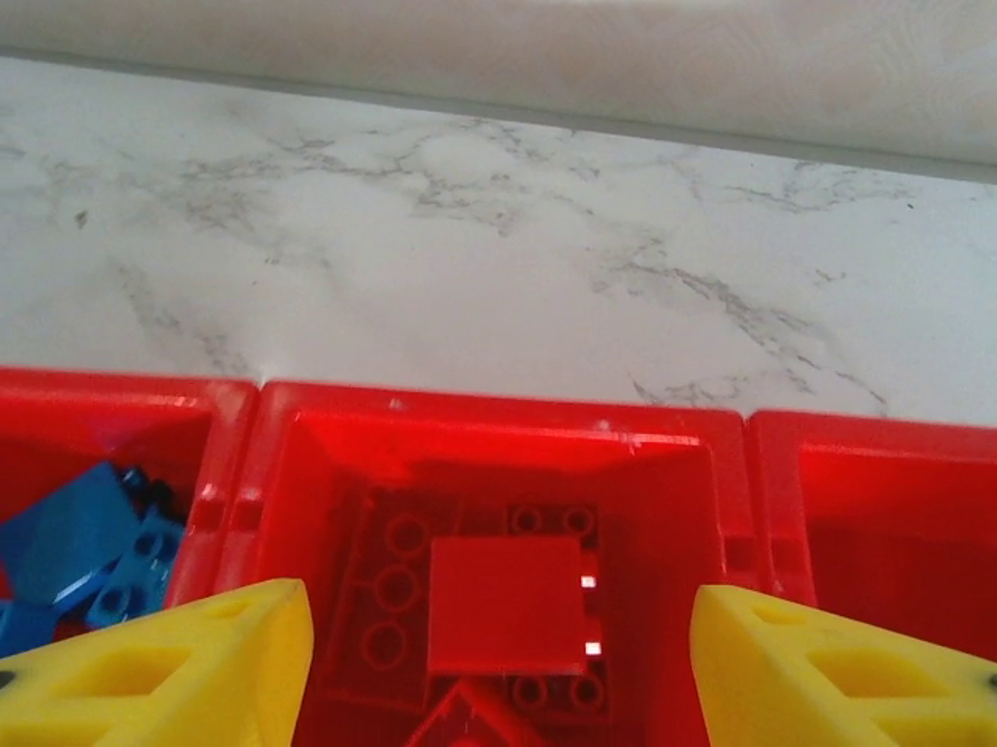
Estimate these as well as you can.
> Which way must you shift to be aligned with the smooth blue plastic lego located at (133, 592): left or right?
left
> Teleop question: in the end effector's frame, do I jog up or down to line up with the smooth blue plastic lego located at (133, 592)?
down
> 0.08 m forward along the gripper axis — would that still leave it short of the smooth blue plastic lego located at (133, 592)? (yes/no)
no
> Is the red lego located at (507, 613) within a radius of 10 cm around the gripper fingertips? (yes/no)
yes
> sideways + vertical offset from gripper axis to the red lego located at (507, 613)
right 0.001 m, then down 0.044 m
